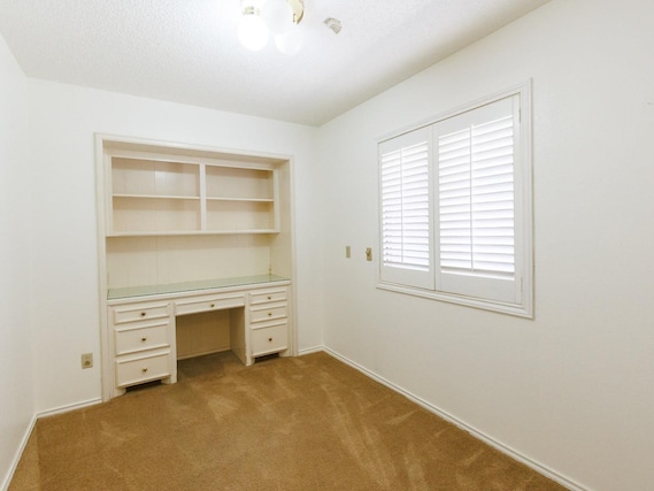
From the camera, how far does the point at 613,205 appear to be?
151cm

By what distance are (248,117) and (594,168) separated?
9.25ft

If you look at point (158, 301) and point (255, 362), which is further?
point (255, 362)

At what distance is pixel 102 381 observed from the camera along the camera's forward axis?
2.57 m

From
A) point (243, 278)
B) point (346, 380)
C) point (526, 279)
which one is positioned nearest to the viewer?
point (526, 279)

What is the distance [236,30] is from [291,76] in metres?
0.63

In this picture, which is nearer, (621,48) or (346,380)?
(621,48)

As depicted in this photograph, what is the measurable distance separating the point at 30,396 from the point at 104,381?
0.44 m

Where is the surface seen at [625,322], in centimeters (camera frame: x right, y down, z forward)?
(133, 34, 148)

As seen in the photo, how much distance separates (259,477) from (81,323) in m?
1.84

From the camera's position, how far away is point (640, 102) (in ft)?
4.66

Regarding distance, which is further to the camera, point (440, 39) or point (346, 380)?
point (346, 380)

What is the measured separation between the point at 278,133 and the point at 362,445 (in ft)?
9.49

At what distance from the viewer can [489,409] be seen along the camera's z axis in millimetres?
2046

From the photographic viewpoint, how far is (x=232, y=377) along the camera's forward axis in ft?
9.80

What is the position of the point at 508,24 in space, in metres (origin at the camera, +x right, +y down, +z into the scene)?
(1.03, -1.25, 1.88)

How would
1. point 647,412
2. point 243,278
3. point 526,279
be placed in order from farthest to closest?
point 243,278, point 526,279, point 647,412

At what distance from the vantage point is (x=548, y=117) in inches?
67.7

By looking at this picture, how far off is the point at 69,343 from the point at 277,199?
2.24m

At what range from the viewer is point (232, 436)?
6.98 ft

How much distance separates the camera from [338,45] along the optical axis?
207 centimetres

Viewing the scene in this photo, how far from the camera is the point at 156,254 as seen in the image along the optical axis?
322cm

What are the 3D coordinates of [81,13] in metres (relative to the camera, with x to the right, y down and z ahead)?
(-1.30, -1.23, 1.71)
